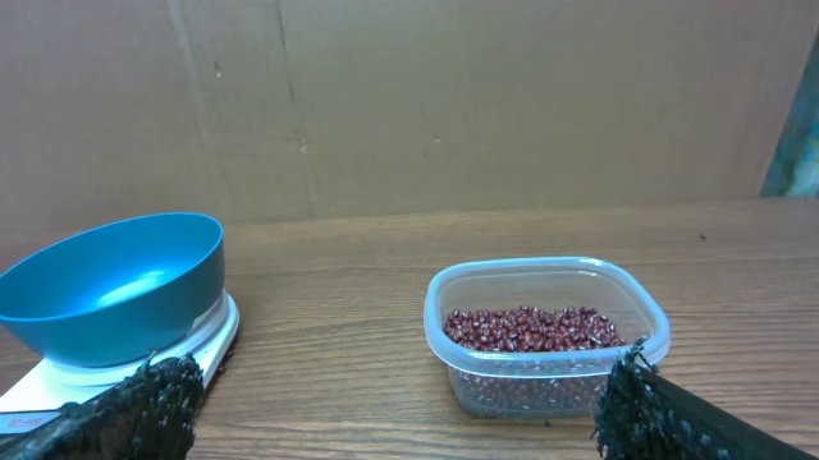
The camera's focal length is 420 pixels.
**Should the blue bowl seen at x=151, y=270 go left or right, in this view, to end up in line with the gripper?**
right

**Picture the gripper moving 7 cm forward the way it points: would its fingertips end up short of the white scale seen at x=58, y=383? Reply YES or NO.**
YES

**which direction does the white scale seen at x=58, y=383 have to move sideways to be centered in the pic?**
right

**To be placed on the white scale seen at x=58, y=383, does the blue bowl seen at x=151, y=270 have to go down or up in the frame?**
down

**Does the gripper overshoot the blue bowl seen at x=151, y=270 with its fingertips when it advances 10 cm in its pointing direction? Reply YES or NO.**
NO

